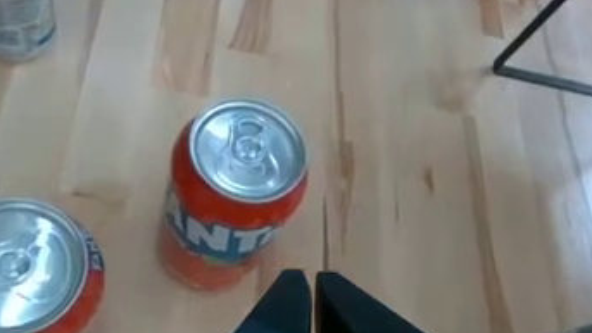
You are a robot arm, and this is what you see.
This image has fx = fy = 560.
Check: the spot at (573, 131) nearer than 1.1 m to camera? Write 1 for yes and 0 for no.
1
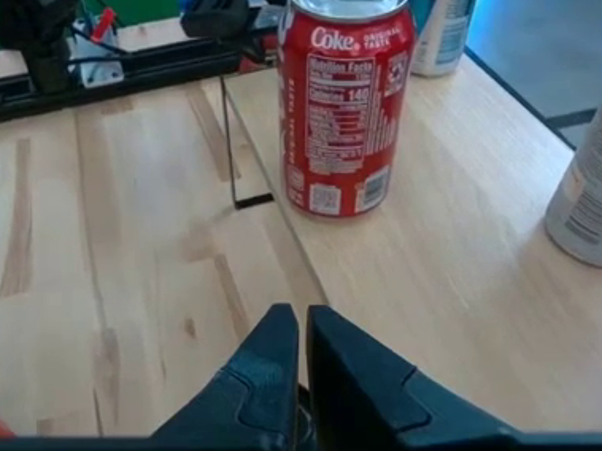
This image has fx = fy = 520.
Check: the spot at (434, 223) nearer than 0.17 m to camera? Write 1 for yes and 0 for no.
0
